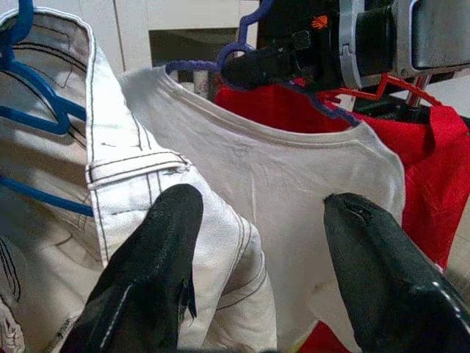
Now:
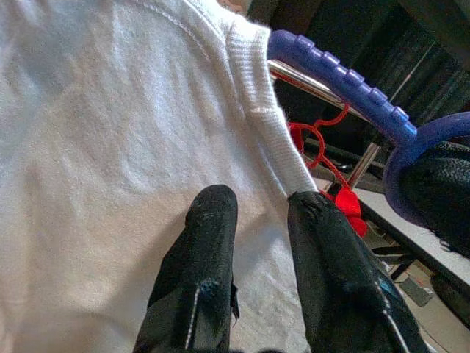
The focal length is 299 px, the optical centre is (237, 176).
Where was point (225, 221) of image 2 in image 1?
on the gripper
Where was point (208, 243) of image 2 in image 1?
on the gripper
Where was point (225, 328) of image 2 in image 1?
on the gripper
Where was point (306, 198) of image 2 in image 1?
on the gripper
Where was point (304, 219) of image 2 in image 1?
on the gripper
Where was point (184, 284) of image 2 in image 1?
on the gripper
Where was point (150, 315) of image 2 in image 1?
on the gripper
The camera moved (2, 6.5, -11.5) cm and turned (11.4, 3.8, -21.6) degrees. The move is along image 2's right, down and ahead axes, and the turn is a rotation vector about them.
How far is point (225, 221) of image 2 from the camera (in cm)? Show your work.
In image 1: it moves with the camera, so can't triangulate
Estimated depth ≈ 7.8 cm
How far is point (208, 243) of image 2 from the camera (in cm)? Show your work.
In image 1: it moves with the camera, so can't triangulate
Estimated depth ≈ 6.9 cm
